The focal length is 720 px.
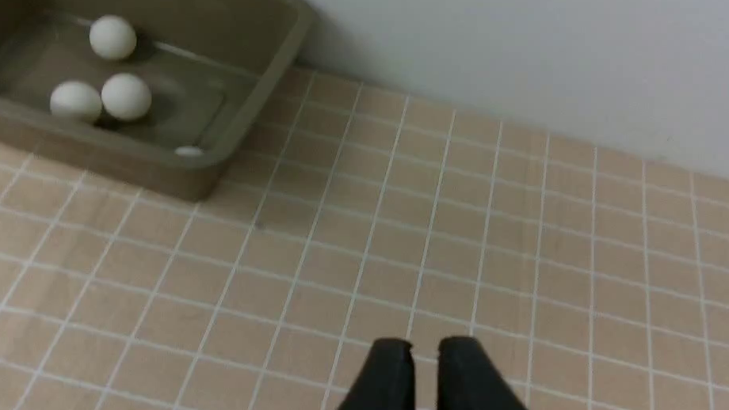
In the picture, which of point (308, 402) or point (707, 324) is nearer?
point (308, 402)

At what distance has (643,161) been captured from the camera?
69.1 cm

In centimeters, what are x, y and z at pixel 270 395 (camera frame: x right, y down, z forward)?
(-6.5, 13.3, 50.7)

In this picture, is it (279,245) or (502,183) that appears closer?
(279,245)

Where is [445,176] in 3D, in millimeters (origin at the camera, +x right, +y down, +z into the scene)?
(74, -26, 650)

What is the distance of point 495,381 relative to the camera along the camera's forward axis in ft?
0.322

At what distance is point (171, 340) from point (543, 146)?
1.263ft

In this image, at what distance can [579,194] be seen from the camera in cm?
65.6

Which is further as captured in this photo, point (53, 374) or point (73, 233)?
point (73, 233)

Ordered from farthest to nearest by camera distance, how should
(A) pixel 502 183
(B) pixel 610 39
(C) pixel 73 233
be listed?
(A) pixel 502 183
(B) pixel 610 39
(C) pixel 73 233

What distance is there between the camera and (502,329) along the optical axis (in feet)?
1.835

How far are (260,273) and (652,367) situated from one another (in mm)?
316

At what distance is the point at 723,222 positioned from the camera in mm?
655

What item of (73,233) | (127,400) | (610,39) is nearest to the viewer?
(127,400)

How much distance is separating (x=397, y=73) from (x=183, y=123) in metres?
0.208

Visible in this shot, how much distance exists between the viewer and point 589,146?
27.42 inches

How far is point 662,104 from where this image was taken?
646 millimetres

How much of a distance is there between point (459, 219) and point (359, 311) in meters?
0.130

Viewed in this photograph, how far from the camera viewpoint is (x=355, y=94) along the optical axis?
0.704 meters

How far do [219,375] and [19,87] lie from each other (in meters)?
0.336

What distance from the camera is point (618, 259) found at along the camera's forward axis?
2.017 ft

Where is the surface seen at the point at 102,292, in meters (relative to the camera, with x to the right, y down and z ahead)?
(-0.192, 0.064, 0.542)

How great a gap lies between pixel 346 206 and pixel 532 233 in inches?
6.47
